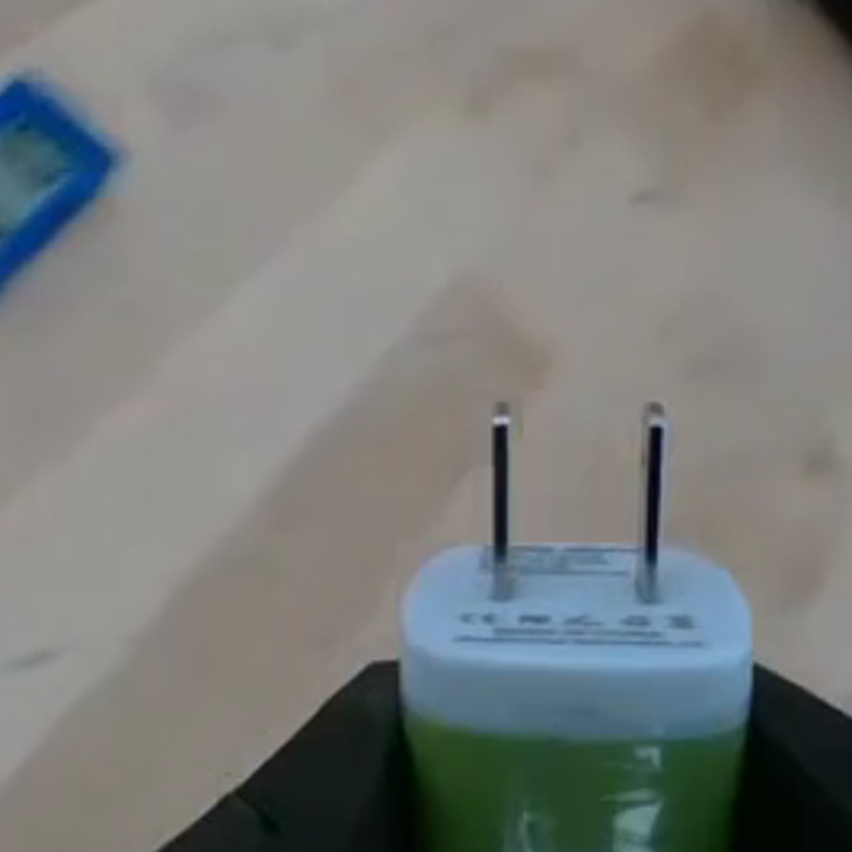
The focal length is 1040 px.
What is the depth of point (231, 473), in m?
0.301
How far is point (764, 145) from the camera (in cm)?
46.7
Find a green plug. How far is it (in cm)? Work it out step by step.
Position in the image: (579, 792)
Endpoints: (403, 714), (748, 714)
Size in the image = 748 - 403 = 345 px
Actual size: about 2.9 cm
Distance = focal length * actual size / size in the image = 1040 * 2.9 / 345 = 8.7 cm
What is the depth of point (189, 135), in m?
0.324
